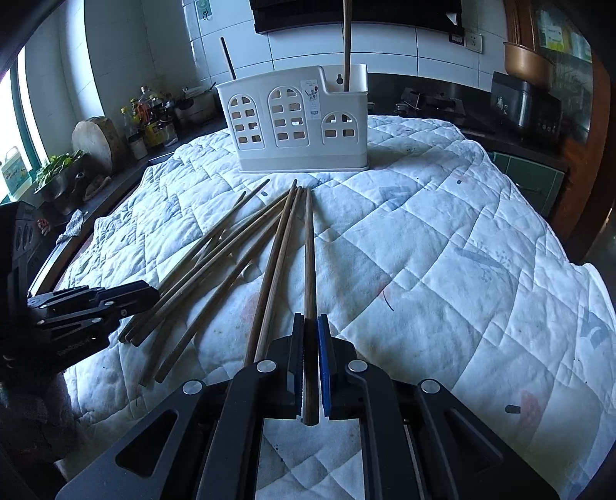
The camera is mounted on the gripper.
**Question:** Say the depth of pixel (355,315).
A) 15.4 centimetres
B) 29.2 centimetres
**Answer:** A

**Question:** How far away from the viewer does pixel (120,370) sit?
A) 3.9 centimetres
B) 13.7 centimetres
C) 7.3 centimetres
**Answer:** B

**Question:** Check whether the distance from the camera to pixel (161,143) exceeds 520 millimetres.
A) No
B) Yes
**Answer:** B

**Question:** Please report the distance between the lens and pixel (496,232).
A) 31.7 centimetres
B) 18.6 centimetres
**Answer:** B

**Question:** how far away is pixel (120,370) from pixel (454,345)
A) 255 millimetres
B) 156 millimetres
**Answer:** A

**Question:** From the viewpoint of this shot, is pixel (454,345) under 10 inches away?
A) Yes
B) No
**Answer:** A

